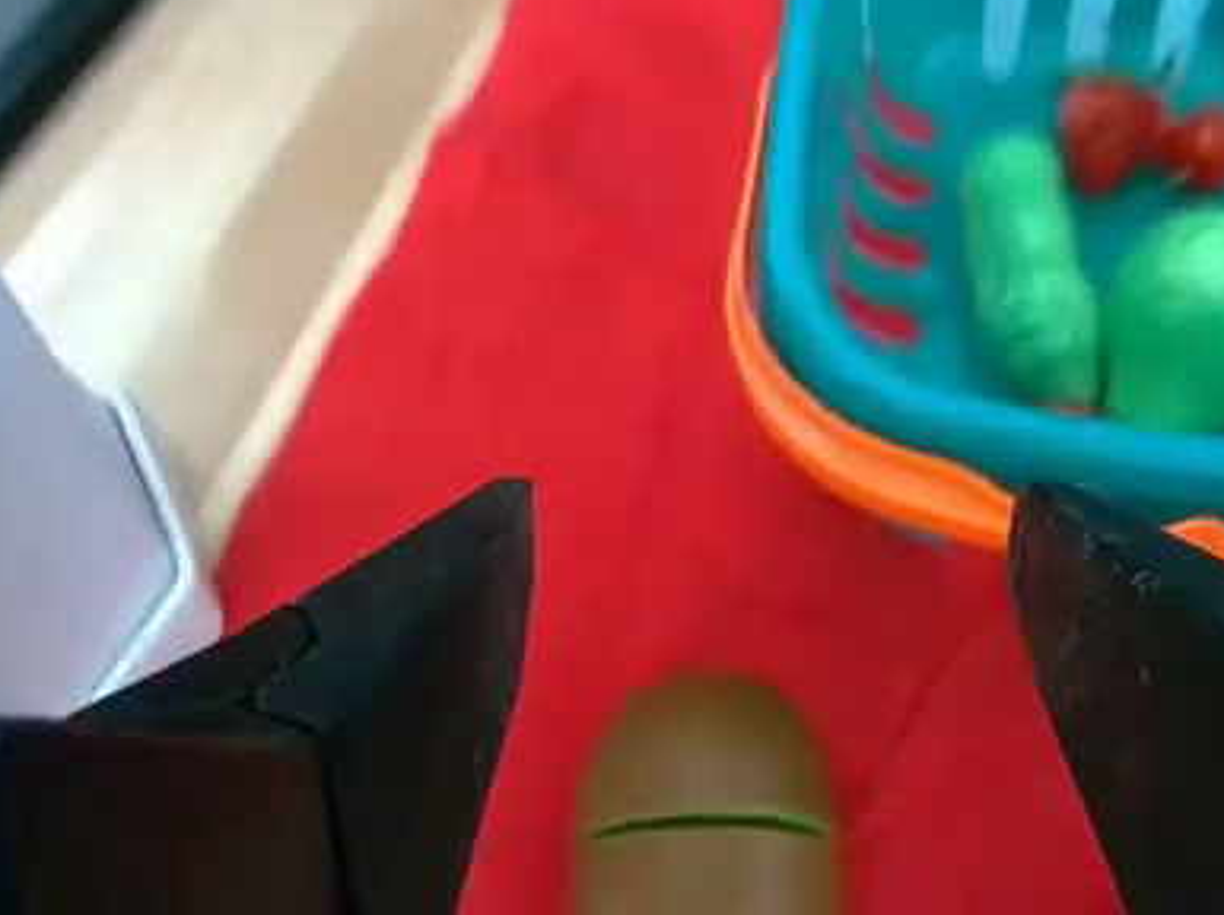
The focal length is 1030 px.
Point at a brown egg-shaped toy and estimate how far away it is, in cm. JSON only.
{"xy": [701, 789], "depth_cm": 17.6}
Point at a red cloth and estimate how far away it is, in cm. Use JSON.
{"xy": [526, 360], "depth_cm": 28.6}
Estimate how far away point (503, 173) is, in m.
0.327
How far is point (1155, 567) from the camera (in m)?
0.083
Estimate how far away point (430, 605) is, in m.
0.074
